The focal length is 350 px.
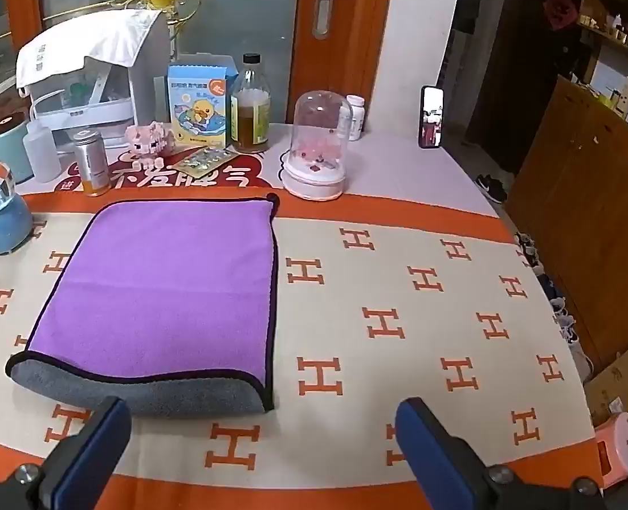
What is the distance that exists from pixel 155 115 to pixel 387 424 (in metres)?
0.733

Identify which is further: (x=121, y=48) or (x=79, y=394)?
(x=121, y=48)

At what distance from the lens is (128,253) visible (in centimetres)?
42.3

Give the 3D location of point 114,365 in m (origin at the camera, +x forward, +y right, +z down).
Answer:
(0.308, -0.207, 0.112)

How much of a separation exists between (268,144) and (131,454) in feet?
2.035

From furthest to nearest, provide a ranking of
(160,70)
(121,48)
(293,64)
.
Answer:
(293,64)
(160,70)
(121,48)

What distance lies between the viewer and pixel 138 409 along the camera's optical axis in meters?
0.274

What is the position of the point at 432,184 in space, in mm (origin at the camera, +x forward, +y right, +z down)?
(692, 248, -149)

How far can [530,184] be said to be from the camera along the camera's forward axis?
193.9 cm

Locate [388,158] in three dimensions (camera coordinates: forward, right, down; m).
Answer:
(0.742, 0.167, -0.215)

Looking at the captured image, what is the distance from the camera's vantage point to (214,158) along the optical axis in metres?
0.622

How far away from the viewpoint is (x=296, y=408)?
31.9cm

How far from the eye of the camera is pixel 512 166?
267.2cm

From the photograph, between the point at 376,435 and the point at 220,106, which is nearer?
the point at 376,435

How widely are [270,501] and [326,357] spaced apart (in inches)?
6.50

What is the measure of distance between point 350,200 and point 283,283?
227 millimetres

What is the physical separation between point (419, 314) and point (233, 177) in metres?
0.383

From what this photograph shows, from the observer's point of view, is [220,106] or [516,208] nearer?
[220,106]

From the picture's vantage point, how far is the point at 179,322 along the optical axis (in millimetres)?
363

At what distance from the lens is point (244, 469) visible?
266 millimetres

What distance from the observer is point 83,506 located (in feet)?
0.197

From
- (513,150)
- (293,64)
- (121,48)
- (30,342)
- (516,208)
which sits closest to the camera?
(30,342)

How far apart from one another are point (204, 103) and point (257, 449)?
1.948 feet
